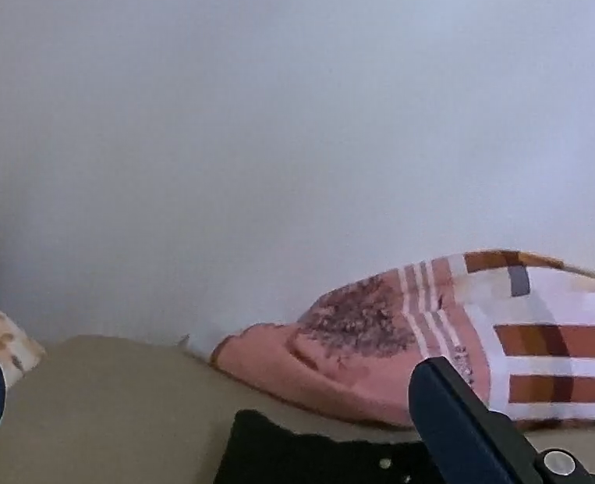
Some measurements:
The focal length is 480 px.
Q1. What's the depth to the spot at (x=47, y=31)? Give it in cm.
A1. Around 63.4 centimetres.

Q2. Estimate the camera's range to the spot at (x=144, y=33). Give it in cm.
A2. Around 62.9 centimetres.

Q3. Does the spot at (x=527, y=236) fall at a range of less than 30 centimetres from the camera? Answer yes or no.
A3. No.

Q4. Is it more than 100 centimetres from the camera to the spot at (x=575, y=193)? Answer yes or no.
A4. No.

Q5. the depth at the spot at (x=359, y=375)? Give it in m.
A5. Around 0.490 metres.

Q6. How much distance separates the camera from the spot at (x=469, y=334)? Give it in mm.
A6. Around 499 millimetres.

